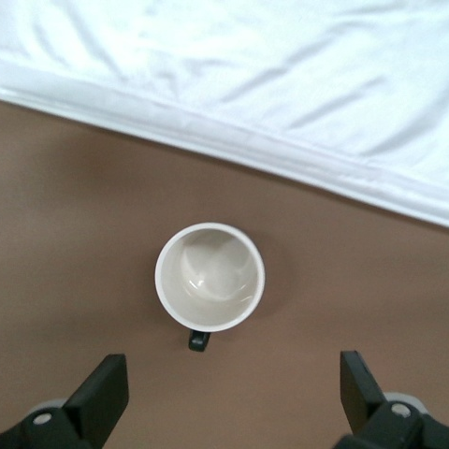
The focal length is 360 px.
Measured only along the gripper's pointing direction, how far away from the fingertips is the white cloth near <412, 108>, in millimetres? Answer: I'd say 242 mm.
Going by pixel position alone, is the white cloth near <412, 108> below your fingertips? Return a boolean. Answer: False.
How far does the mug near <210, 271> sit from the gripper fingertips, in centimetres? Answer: 22.8 cm from the fingertips.
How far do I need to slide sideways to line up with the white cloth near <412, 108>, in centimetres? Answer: 17.8 cm to the right, approximately.
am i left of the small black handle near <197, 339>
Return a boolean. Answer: False
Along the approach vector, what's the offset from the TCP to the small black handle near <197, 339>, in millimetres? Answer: 190 mm ahead.
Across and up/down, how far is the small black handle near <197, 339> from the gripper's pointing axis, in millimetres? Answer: It's 49 mm to the left and 75 mm down in the gripper's frame.
